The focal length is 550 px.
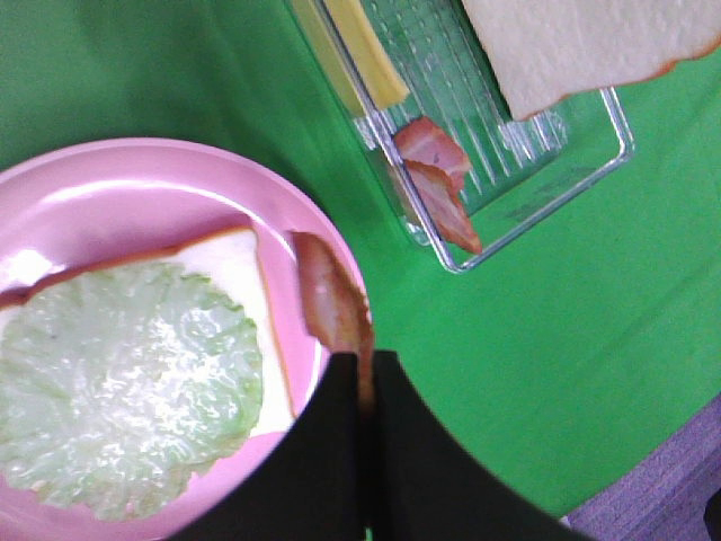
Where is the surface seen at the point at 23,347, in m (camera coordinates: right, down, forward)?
(-0.139, 0.042, 0.234)

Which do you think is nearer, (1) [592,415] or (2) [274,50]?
(2) [274,50]

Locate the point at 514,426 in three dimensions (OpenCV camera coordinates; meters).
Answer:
(0.102, 0.118, 0.366)

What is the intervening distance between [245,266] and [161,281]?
3.8 cm

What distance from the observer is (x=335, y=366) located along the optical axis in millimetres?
108

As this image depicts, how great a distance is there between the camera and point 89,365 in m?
0.242

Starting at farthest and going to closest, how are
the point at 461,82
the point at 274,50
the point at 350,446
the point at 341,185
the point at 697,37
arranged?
1. the point at 461,82
2. the point at 341,185
3. the point at 274,50
4. the point at 697,37
5. the point at 350,446

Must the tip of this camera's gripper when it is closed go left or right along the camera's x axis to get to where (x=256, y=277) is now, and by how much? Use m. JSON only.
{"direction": "left", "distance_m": 0.050}

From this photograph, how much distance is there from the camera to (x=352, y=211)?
311 mm

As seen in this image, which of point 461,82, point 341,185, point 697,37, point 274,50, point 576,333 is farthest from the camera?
point 576,333

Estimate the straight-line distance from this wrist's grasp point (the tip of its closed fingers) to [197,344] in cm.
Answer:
15.6

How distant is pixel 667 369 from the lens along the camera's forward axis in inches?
16.31

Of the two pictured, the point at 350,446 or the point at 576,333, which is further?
the point at 576,333

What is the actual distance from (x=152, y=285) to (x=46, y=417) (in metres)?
0.071

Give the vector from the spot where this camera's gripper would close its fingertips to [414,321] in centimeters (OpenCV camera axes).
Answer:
(3.3, 1.4, 21.1)

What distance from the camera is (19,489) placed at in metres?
0.250

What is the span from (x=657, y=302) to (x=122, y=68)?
1.234 feet

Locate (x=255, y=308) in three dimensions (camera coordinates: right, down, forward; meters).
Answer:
(-0.050, 0.031, 0.272)

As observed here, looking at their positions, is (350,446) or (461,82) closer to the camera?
(350,446)

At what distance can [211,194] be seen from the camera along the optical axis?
26.9cm

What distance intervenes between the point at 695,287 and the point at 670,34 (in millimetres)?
240

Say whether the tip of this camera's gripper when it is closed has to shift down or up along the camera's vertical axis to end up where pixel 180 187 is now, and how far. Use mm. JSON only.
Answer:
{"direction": "up", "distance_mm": 59}

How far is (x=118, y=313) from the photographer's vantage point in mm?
244

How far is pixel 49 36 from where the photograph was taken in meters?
0.252

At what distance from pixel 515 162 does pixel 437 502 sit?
0.307 metres

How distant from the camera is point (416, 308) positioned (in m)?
0.332

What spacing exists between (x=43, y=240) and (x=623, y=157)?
0.303 meters
